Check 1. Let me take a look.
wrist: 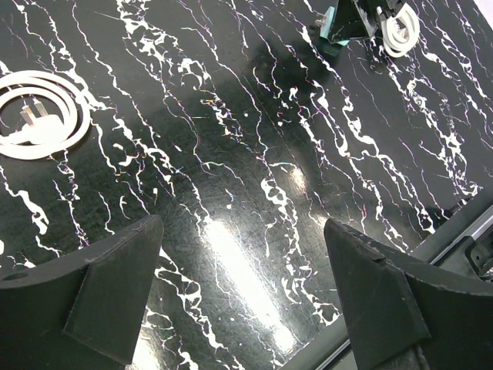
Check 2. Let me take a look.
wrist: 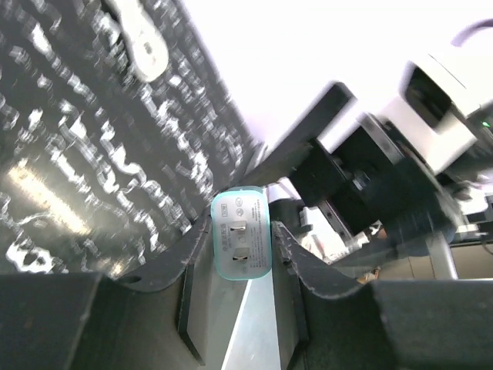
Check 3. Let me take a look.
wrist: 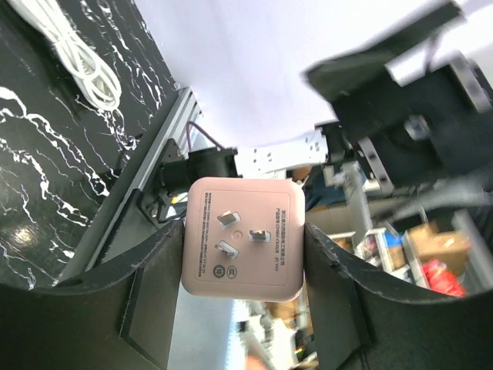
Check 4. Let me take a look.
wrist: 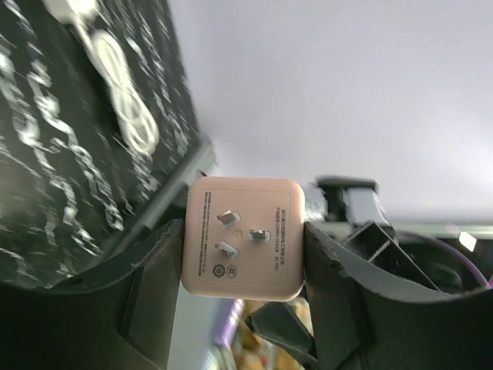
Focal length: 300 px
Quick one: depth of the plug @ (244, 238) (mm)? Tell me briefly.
Roughly 138 mm from the viewpoint.

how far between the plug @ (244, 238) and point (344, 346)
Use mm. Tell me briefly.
Estimated: 66 mm.

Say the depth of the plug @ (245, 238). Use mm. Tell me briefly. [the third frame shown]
139 mm from the camera.

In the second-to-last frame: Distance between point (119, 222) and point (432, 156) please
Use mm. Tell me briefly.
404 mm

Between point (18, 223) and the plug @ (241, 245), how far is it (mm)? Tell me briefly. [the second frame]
They're about 267 mm apart.

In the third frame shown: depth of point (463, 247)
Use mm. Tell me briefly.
2610 mm from the camera.

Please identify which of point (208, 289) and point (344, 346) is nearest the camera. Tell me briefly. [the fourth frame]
Point (344, 346).

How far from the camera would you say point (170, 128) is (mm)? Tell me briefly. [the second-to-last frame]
Point (170, 128) sits about 645 mm away.

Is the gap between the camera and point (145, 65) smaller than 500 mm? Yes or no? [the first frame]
Yes

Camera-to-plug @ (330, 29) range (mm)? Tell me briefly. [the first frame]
Approximately 420 mm.

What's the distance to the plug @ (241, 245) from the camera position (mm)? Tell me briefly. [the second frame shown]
136 mm.

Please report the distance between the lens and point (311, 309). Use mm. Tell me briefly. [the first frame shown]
378 mm, roughly.

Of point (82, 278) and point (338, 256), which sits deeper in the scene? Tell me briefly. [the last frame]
It's point (338, 256).

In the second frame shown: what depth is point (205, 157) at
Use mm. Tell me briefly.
Close to 592 mm.

